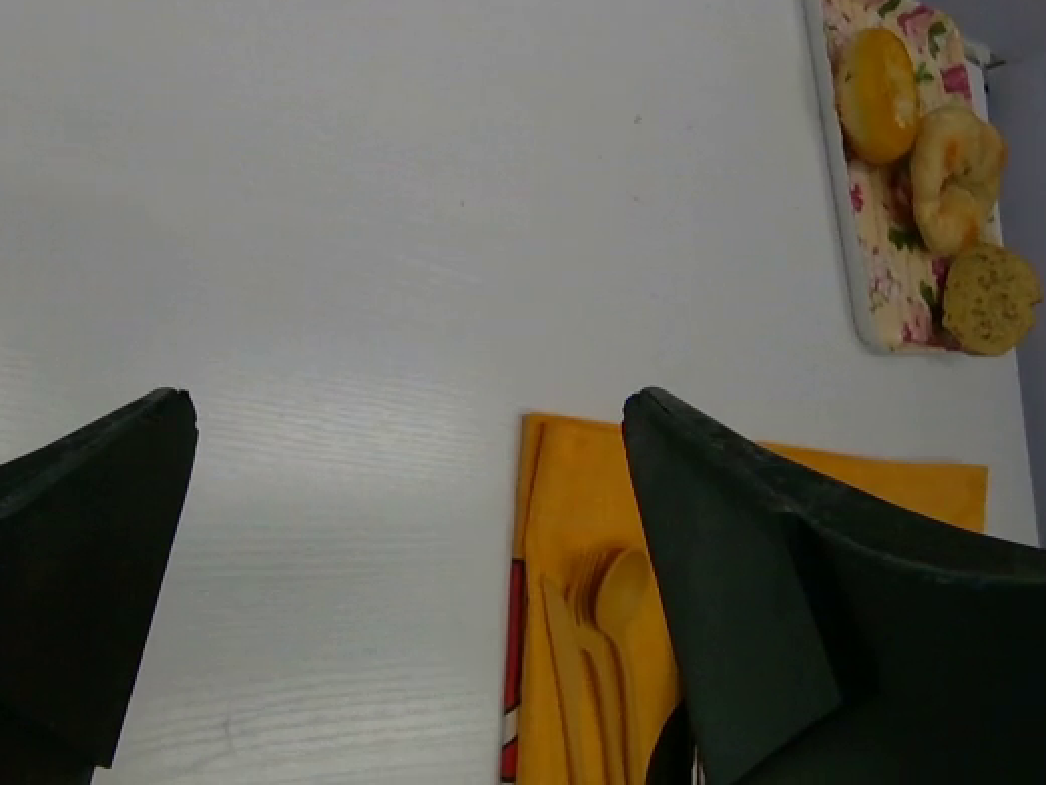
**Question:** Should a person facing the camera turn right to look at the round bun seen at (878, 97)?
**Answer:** no

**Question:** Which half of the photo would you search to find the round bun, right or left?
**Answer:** right

